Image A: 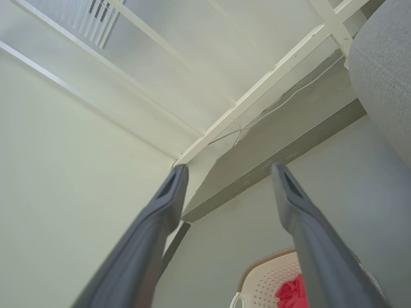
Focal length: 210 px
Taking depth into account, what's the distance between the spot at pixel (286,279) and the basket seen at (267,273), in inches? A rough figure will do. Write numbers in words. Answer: Two inches.
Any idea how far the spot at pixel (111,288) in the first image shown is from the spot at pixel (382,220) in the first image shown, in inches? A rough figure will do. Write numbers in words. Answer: Twenty-one inches.
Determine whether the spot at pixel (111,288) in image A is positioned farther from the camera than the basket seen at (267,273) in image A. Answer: No.
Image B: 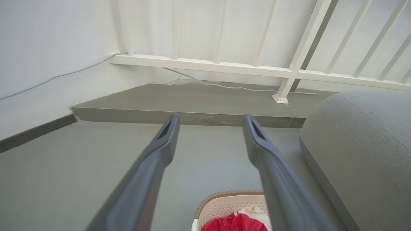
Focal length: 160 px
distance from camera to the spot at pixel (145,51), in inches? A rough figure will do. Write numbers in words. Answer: Twenty-nine inches.
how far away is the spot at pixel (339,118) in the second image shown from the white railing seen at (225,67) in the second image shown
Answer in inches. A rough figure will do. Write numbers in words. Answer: Eighteen inches.
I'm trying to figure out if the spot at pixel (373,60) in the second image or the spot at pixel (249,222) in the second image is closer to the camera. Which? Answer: The spot at pixel (249,222) in the second image.
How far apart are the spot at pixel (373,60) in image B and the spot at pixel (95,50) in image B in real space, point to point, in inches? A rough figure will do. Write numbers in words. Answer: Fifty-two inches.
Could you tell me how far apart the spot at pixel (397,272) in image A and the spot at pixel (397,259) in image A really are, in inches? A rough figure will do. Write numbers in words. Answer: One inch.
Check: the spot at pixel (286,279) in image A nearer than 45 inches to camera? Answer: Yes.
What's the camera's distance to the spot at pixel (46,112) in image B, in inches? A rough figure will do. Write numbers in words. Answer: Twenty-two inches.
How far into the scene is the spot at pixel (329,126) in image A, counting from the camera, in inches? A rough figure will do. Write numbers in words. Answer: Twenty-four inches.
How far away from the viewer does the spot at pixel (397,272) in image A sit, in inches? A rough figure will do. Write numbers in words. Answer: Thirteen inches.
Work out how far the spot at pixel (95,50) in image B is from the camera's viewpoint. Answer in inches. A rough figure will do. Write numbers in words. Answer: Twenty-three inches.
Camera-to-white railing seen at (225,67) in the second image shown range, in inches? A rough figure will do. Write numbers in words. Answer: Twenty-eight inches.
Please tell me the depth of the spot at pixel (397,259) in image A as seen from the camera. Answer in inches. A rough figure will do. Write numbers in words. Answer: Fourteen inches.
